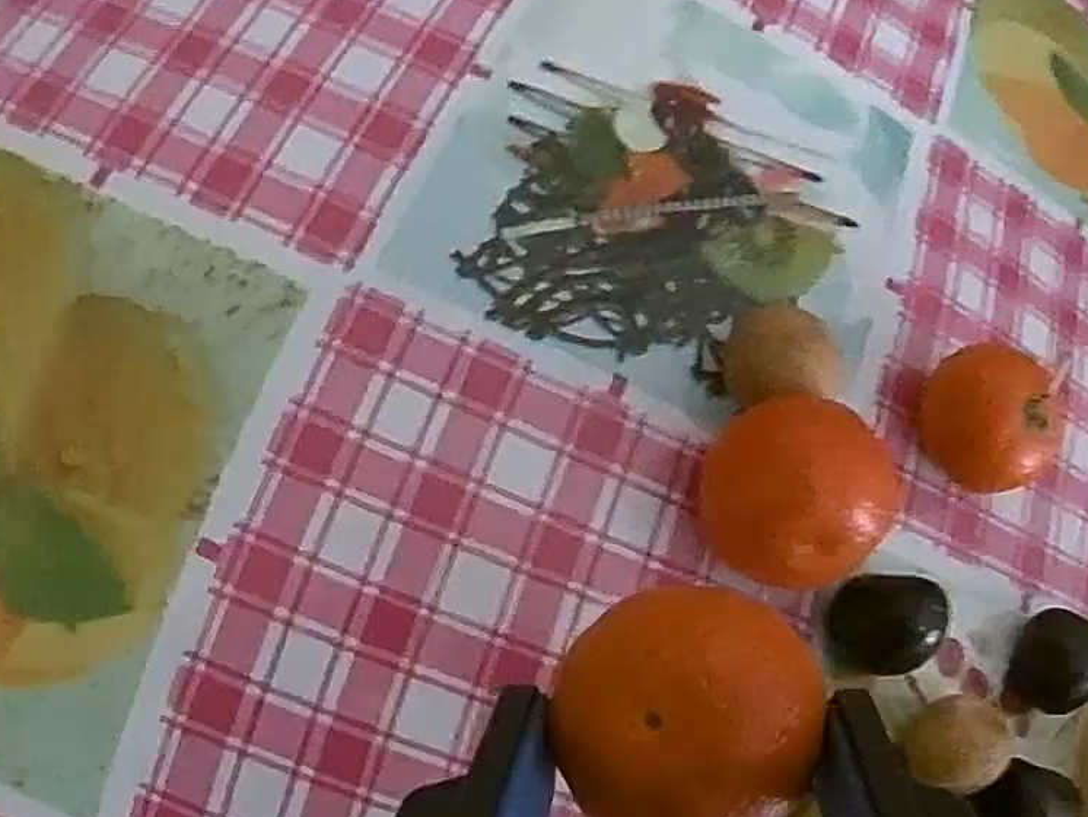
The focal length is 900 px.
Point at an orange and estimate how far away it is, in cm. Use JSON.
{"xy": [686, 714], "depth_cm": 10.2}
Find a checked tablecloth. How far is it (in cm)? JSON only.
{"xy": [308, 0], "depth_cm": 17.8}
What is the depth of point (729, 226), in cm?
21.0
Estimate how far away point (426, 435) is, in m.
0.172
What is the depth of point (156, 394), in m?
0.152
